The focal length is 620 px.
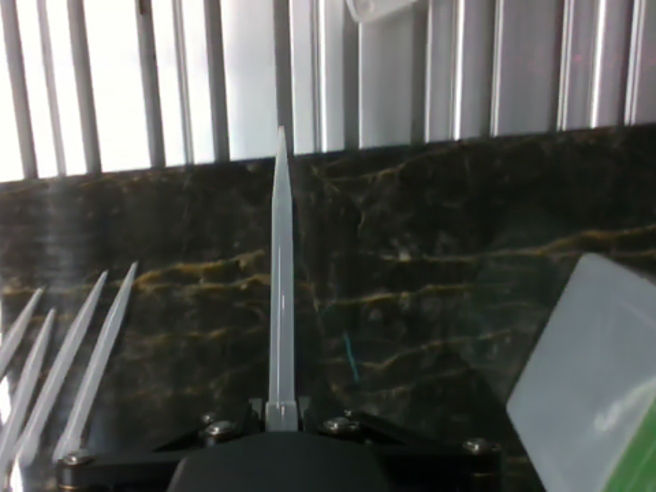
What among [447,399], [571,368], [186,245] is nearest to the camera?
[571,368]

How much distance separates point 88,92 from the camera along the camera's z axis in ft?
1.19

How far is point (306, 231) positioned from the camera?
38.6cm

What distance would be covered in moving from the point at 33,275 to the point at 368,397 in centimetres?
23.3

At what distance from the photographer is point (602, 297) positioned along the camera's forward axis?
0.35m

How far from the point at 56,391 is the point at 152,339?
0.249 ft

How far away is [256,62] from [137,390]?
228 mm

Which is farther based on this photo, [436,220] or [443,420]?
[443,420]

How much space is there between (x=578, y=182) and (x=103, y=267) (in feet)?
0.98

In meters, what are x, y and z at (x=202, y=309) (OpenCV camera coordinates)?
(-0.081, 0.041, 0.397)

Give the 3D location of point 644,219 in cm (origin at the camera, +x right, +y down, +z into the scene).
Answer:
(19.2, -1.6, 39.0)

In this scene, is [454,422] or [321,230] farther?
[454,422]

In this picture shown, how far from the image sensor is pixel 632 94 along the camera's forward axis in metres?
0.37

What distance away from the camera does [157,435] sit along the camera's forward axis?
0.42m

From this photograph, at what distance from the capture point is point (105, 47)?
1.173ft

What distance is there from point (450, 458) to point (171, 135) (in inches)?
11.67

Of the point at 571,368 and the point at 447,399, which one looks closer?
the point at 571,368

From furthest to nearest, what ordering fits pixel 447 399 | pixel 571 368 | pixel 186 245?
pixel 447 399 > pixel 186 245 > pixel 571 368

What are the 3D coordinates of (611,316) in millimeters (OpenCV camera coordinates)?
(148, 37, 335)

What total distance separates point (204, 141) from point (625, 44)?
252 millimetres

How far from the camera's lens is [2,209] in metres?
0.38

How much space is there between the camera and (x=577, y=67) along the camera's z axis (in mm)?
369

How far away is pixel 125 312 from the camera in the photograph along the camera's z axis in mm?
396
